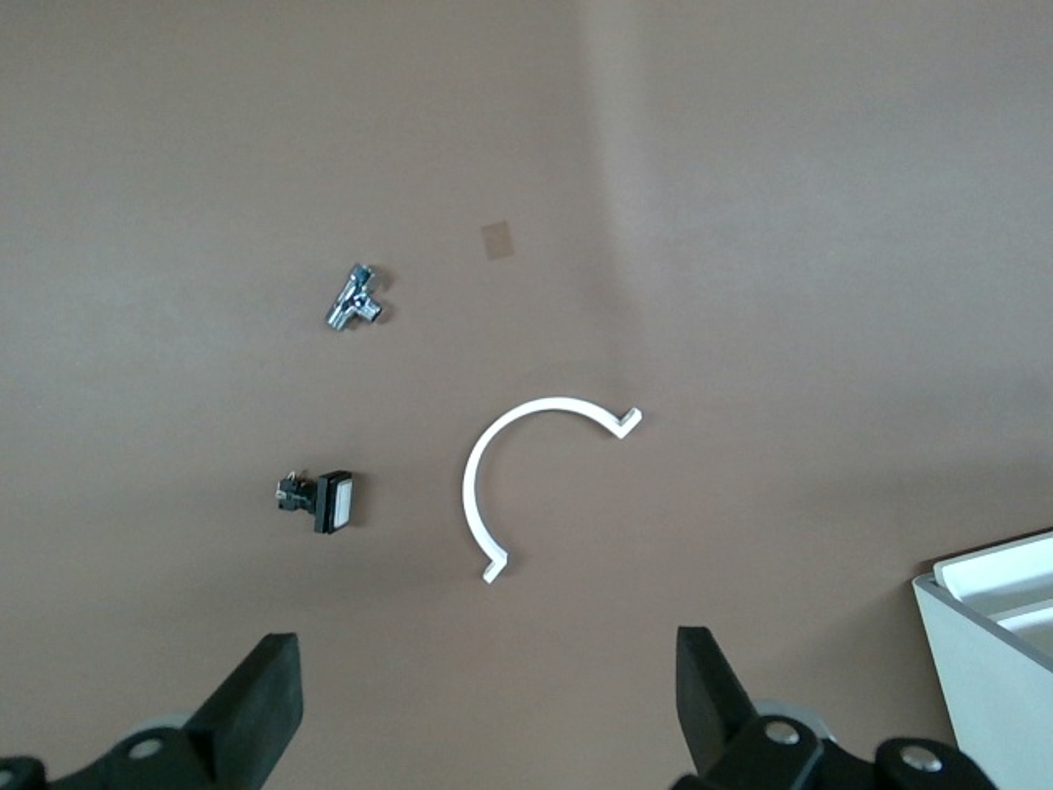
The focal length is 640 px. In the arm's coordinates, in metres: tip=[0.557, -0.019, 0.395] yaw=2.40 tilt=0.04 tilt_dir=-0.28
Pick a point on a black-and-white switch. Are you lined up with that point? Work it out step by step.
Black-and-white switch: pixel (324, 499)
Going straight down, the gripper lands at: (537, 423)
Gap right in the image: about -0.182 m
Gap up in the image: about -0.059 m
Image right, in the arm's axes = (cos(yaw), sin(yaw)) = (cos(2.40), sin(2.40)) = (-0.737, 0.675)
Image up, in the arm's axes = (-sin(yaw), cos(yaw)) = (-0.675, -0.737)
Move = gap right * image right + gap up * image up = -0.182 * (-0.737, 0.675) + (-0.059) * (-0.675, -0.737) = (0.174, -0.079) m
Goal = tip + move = (0.557, -0.019) + (0.174, -0.079) = (0.731, -0.098) m
Length of the move = sqrt(0.174^2 + (-0.079)^2) = 0.191 m
Lined up (within 0.02 m)? 0.191 >= 0.02, so no
